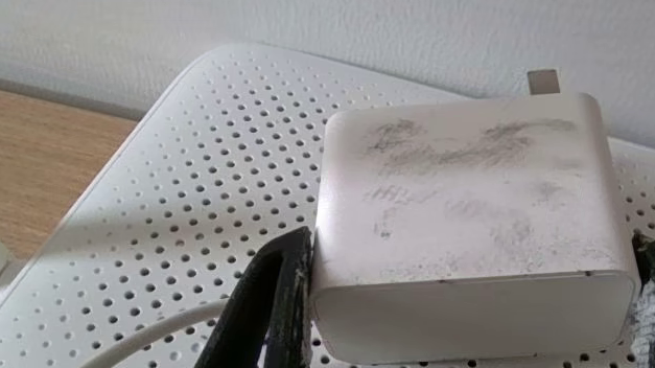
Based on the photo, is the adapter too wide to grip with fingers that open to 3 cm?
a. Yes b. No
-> a
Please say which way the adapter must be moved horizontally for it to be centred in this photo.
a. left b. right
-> a
